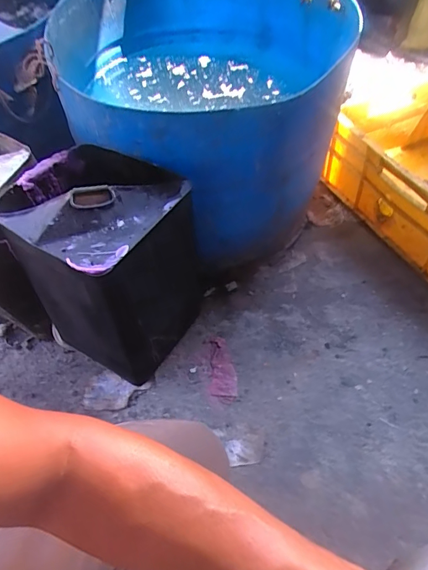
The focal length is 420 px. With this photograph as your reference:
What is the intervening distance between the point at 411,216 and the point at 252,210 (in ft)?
1.207

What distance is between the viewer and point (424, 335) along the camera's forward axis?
33.62 inches

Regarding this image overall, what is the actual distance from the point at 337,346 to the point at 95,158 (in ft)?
1.940

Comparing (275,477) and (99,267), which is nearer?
(99,267)

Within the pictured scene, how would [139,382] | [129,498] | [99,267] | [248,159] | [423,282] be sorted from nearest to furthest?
1. [129,498]
2. [99,267]
3. [248,159]
4. [139,382]
5. [423,282]

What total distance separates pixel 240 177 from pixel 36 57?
38.9 cm

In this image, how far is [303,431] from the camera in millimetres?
747

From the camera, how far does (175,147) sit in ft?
2.213

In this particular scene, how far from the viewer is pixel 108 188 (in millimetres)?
623

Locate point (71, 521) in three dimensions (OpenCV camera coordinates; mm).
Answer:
(-101, 168, 288)

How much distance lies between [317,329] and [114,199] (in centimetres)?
50.4

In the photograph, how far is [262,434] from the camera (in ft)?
2.480

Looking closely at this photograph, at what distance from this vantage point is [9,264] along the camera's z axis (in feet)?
2.210

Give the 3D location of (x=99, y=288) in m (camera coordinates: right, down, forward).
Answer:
(-0.163, 0.005, 0.592)

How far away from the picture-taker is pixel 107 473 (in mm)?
284

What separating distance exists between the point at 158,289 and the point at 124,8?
2.165ft

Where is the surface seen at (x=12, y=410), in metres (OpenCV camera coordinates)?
(-0.140, 0.087, 0.284)

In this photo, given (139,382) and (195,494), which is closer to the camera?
(195,494)

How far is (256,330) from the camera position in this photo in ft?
2.943

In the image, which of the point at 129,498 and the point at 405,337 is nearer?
the point at 129,498

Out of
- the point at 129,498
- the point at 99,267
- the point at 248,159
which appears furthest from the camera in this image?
the point at 248,159

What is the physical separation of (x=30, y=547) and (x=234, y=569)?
22.9cm

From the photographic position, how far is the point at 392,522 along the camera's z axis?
636 millimetres
